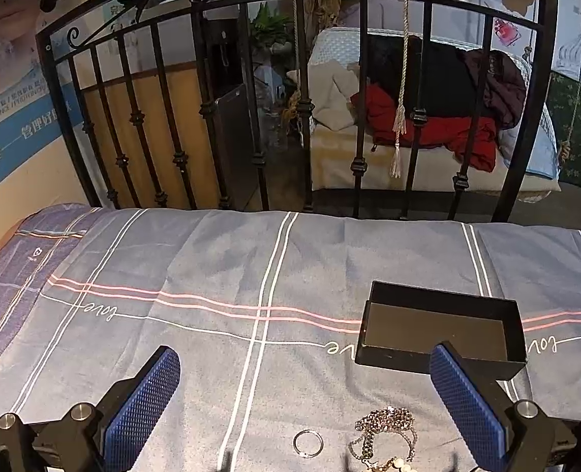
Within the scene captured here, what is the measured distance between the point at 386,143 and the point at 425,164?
16.8 centimetres

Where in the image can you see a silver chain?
(385, 427)

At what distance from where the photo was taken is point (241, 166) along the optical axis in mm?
1359

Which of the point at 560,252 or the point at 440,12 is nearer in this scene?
the point at 560,252

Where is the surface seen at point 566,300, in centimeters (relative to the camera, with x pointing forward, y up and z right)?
(32.9, -9.1, 41.9)

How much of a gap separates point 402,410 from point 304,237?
29.5cm

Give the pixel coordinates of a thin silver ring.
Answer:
(307, 442)

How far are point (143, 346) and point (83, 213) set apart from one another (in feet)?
1.510

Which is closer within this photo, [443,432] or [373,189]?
[443,432]

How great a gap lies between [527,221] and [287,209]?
1224mm

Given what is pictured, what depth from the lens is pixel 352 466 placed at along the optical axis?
0.232 metres

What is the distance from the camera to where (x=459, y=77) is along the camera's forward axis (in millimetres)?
1042

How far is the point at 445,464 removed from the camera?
21.6 centimetres

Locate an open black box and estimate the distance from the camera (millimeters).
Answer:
[444,331], 344 millimeters

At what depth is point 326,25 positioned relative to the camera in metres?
1.441

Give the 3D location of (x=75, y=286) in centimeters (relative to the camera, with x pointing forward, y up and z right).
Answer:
(43.7, -8.0, -36.9)

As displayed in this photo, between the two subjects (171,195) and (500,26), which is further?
(500,26)

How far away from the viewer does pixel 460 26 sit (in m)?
1.566

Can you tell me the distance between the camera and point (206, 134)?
0.704 m

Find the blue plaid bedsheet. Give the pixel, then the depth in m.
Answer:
[215,280], 0.428 m

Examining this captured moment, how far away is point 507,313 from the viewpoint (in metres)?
0.326
